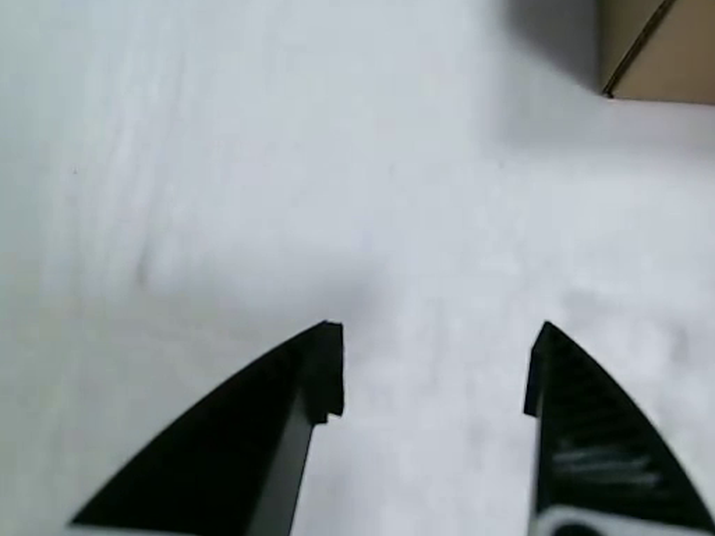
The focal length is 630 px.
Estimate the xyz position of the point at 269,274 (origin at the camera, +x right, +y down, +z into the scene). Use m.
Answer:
(-0.025, 0.002, 0.181)

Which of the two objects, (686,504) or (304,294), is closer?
(686,504)

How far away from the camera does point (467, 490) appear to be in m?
0.164

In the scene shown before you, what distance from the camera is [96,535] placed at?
76 mm

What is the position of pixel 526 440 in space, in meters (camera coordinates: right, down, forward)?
(0.045, 0.046, 0.167)

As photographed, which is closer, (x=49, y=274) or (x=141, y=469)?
(x=141, y=469)

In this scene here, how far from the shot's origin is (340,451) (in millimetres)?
168

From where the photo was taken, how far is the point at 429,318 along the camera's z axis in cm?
17.6

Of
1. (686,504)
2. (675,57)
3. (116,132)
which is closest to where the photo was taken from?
(686,504)

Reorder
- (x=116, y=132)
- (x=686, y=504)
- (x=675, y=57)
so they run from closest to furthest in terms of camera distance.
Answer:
(x=686, y=504) < (x=675, y=57) < (x=116, y=132)

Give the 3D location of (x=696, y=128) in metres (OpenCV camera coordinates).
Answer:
(0.103, -0.043, 0.189)

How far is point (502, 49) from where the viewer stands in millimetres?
199

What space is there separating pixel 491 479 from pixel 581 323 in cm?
4.9

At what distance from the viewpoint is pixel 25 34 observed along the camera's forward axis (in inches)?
8.08

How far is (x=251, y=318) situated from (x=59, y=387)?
54 mm

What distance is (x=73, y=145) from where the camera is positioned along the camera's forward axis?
0.194m

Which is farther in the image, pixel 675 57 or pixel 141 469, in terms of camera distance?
pixel 675 57

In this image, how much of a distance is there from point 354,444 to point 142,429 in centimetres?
5.7

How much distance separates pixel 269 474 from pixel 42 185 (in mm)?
140

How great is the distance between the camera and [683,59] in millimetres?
168

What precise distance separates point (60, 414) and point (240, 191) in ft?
0.256

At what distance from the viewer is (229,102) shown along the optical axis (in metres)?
0.196

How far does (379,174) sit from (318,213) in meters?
0.022
